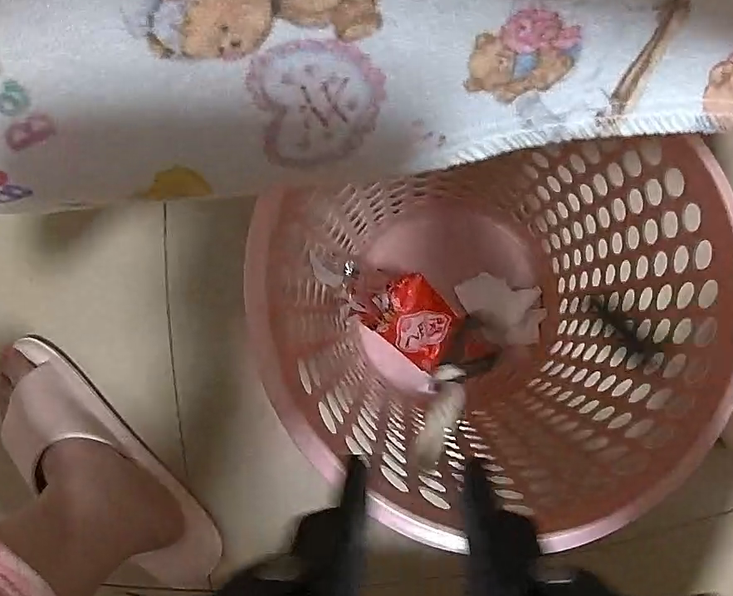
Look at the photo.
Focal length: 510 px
how much behind the pink perforated basket seen at (644, 284) is the red wrapper seen at (420, 327)
8.8 cm
The red wrapper seen at (420, 327) from the pink perforated basket seen at (644, 284), distance?
16.5 cm
For this image, determine the depth of point (146, 90).
7.3 cm
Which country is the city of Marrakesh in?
Morocco
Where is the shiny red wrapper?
Inside the pink basket
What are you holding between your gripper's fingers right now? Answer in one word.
Nothing
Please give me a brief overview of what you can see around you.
My open gripper is over a pink basket with holes in its sides, which has a red wrapper and some whitish scraps in it. A cloth printed with teddy bears hangs across the top of the view. On the left, a person's foot in a pale slipper rests on a light tiled floor.
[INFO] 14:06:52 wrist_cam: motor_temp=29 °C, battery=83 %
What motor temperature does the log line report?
The log line reports a motor temperature of 29 °C.
